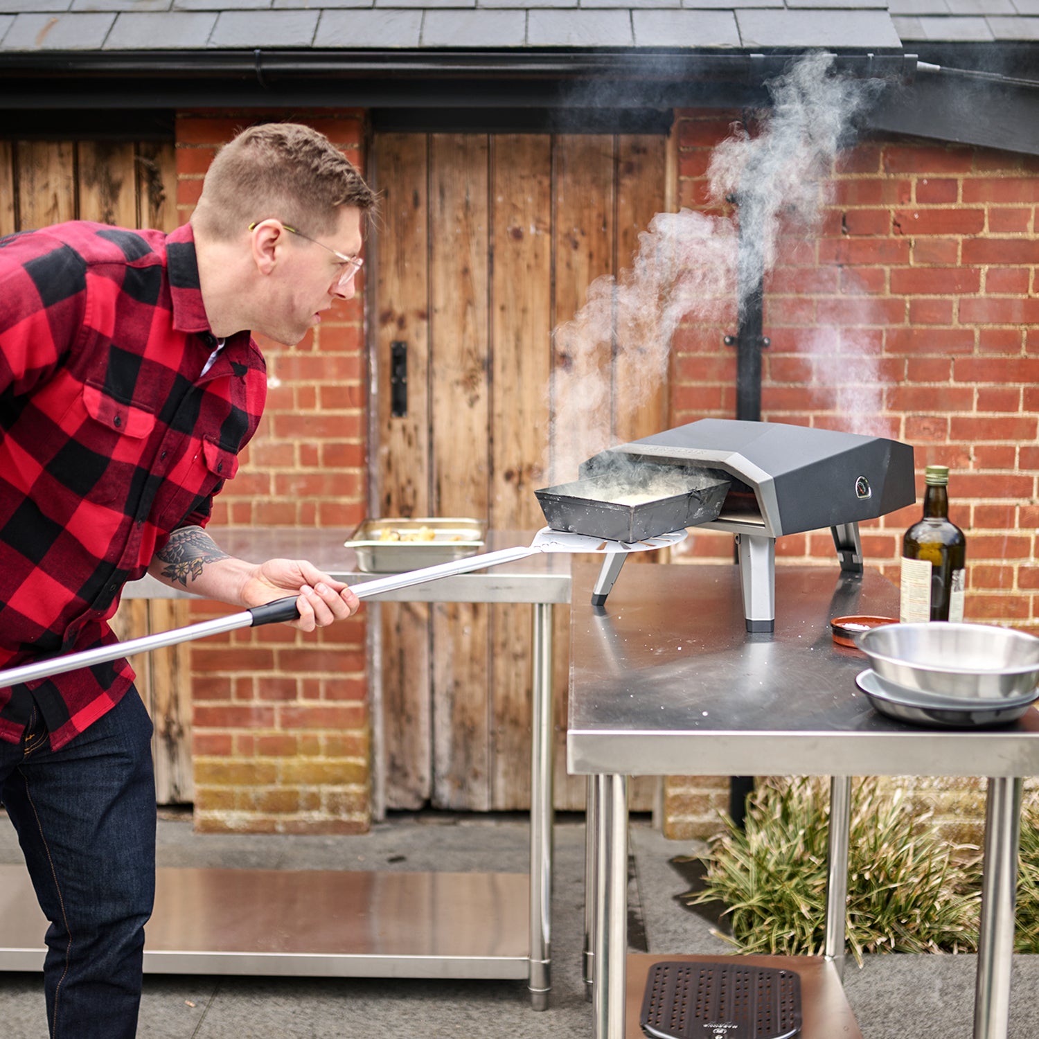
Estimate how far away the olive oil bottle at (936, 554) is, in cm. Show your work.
Edges: (935, 466), (932, 620)
True size ≈ 33.4 cm
Apparent size = √((935 − 932)² + (620 − 466)²) = 154 px
Focal length ≈ 1120 px
Distance = focal length × true size ÷ apparent size = 1120 × 33.4 ÷ 154 = 242.9 cm
